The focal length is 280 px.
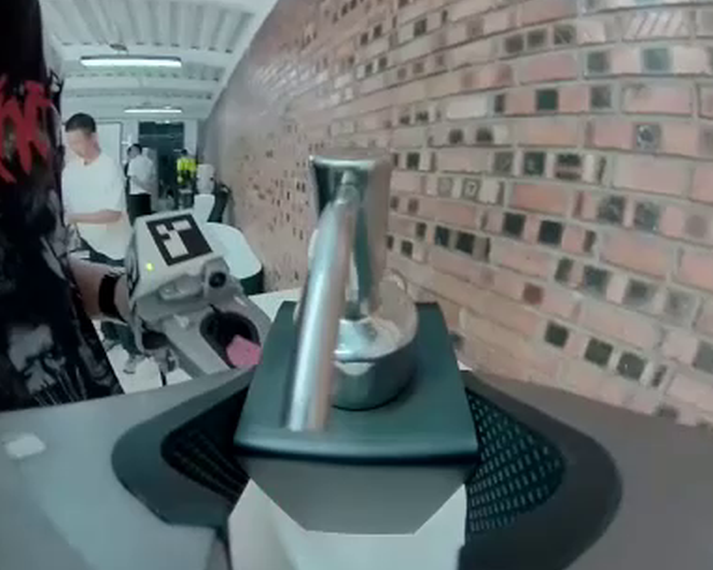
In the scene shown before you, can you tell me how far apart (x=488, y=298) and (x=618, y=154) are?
1.235 feet

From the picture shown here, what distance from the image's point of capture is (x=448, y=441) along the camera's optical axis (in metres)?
0.082

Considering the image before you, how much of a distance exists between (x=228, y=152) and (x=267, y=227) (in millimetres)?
1973

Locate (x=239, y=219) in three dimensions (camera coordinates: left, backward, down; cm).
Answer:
(120.9, -273.9, -64.8)

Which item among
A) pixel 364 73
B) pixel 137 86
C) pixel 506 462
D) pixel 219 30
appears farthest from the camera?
pixel 137 86

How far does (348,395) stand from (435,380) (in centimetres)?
3.3

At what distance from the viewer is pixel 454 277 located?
2.153 ft

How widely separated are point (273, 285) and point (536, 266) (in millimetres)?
1760

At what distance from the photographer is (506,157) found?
477mm

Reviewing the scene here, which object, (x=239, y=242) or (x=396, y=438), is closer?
(x=396, y=438)

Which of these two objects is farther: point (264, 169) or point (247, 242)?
point (247, 242)

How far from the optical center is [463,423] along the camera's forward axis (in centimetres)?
8.7

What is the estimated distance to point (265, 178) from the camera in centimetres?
181.1

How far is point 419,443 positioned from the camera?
0.082 meters

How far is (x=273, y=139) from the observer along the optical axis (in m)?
1.587

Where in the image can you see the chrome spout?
[325, 299]

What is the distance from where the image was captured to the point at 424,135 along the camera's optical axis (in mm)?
634

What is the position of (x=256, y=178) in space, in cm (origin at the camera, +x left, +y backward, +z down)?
(77.9, -200.6, -80.2)
